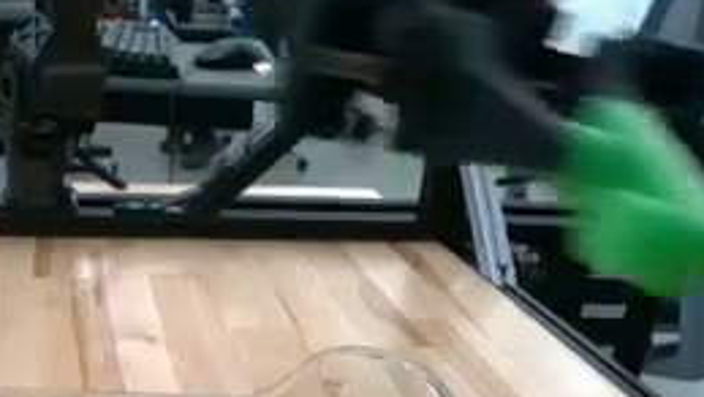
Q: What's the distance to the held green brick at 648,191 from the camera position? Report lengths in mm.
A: Looks like 305mm.
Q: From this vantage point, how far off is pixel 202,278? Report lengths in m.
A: Depth: 0.683m.
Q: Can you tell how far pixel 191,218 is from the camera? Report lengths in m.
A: Looks like 0.777m.
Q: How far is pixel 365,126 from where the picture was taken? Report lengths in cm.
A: 38.0cm or so.
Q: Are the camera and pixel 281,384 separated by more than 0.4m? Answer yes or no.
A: Yes.
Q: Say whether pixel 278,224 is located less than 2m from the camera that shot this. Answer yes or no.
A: Yes.
